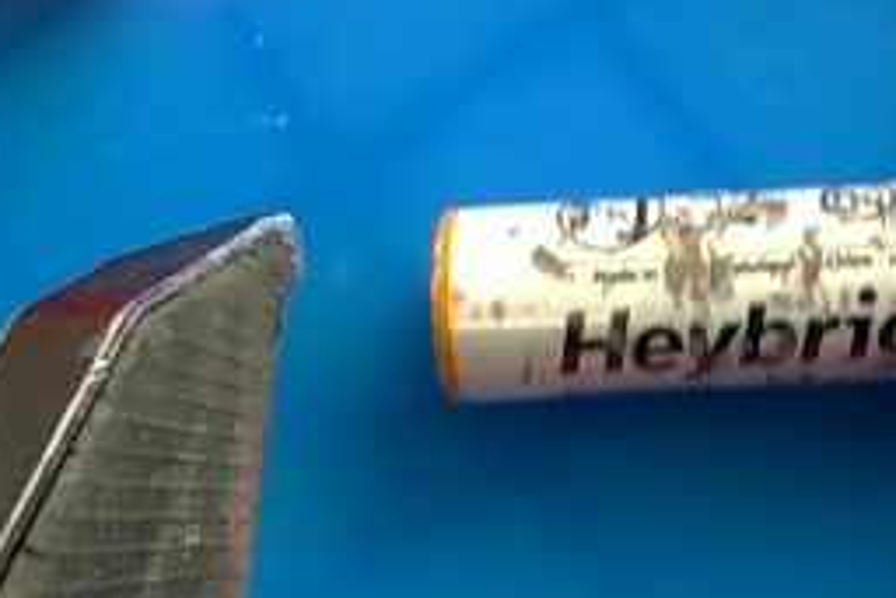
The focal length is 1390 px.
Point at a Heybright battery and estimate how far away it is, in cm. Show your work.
Position in the image: (782, 288)
Edge pixels: (774, 190), (786, 382)
Span in pixels = sqrt((786 - 774)**2 + (382 - 190)**2) = 192 px
Physical span ~ 1.3 cm
Depth = focal length * physical span / span in pixels = 1390 * 1.3 / 192 = 9.4 cm
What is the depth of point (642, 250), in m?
0.09
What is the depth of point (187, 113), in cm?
11.0
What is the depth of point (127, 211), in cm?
10.7
